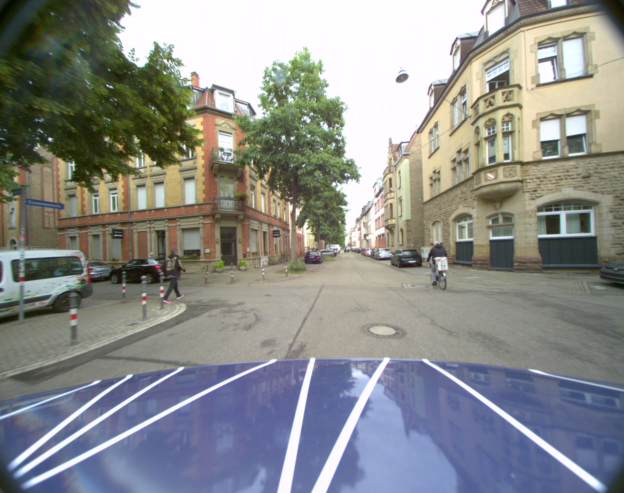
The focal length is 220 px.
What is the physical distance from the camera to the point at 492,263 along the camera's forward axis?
11881 millimetres

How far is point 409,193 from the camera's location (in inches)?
1001

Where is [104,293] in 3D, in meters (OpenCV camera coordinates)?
(-9.92, 2.11, 10.40)

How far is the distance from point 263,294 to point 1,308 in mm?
6321

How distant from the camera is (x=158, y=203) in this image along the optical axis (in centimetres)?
1738

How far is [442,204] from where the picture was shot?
16393mm

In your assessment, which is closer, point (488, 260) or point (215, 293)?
point (215, 293)

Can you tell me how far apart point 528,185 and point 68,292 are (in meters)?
18.2

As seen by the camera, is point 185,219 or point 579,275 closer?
point 579,275

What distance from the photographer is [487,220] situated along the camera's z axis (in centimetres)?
1193

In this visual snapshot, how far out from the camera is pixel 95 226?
62.4 feet

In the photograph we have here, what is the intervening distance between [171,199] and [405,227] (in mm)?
23852

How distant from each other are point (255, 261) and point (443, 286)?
47.8 feet

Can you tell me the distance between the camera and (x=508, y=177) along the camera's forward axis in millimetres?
10514

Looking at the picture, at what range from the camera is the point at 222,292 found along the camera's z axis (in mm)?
9403

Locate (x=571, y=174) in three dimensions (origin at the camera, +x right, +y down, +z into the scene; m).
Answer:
(11.88, -3.43, 10.07)

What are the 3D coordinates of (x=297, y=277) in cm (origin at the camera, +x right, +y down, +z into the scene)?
(-94, 171, 1332)

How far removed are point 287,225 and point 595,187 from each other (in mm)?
26049

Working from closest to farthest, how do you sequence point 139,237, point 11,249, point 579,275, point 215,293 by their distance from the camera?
point 215,293, point 579,275, point 139,237, point 11,249

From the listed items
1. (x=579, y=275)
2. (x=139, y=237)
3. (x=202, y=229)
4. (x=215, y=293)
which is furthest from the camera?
(x=139, y=237)

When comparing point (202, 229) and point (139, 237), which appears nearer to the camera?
point (202, 229)

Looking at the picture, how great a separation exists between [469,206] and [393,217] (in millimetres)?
17078

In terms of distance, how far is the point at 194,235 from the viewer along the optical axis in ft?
54.0
